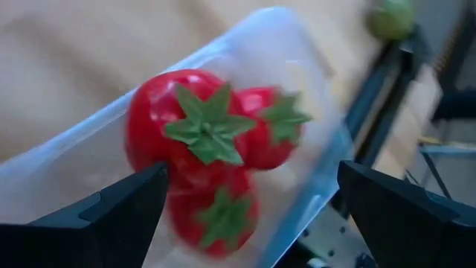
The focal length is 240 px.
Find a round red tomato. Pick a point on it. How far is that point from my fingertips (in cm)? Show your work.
Where the fingertips would meet: pixel (259, 175), depth ~ 10.9 cm
Round red tomato: pixel (186, 107), depth ~ 12.8 cm
Forward = object depth - fingertip depth = 12.8 - 10.9 = 1.9 cm
Right of the fingertips ~ -3.7 cm
Down from the fingertips ~ -3.3 cm
Total distance = sqrt(forward**2 + right**2 + down**2) = sqrt(1.9**2 + (-3.7)**2 + (-3.3)**2) = 5.3 cm
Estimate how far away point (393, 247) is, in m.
0.076
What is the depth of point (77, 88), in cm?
16.8
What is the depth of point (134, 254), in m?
0.078
